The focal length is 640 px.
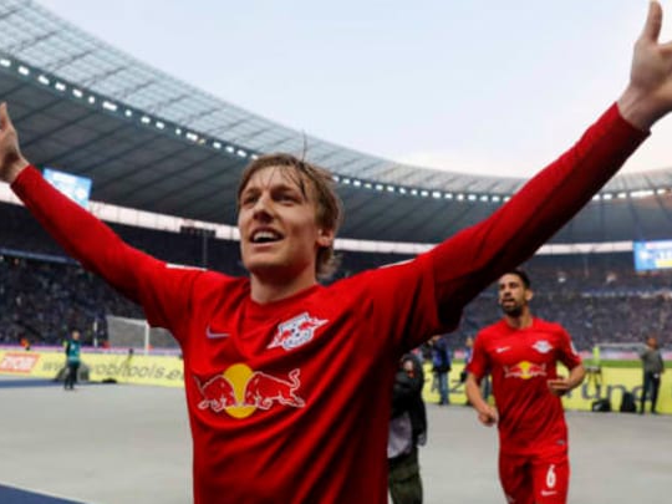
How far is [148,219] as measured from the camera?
61.5 metres

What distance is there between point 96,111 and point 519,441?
3213cm

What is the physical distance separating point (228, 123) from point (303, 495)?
1573 inches

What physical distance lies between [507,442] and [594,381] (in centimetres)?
1378

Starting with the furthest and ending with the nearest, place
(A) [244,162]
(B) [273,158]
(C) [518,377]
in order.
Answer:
(A) [244,162] > (C) [518,377] > (B) [273,158]

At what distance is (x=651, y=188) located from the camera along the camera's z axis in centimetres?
4923

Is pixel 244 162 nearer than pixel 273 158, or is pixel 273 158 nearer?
pixel 273 158

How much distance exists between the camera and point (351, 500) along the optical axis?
1839 millimetres

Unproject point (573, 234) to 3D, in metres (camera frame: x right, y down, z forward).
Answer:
(22.31, -1.64, 61.04)

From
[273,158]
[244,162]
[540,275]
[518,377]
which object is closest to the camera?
[273,158]

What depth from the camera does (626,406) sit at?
55.1ft

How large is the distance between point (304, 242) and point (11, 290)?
1827 inches

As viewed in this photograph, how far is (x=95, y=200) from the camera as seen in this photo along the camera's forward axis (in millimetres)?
47409

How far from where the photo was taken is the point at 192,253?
55.2 m

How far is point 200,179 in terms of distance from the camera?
43890 mm

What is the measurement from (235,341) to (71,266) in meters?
51.1

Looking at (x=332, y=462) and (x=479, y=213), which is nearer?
(x=332, y=462)

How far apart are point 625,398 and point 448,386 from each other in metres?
4.80

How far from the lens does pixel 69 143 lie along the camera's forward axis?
36117 millimetres

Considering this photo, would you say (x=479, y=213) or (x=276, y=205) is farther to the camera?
(x=479, y=213)

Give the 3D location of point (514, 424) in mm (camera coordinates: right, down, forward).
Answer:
(1470, 1425, 5331)

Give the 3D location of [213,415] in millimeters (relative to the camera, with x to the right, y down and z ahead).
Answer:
(-373, 495, 1948)

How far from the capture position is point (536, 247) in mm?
1687
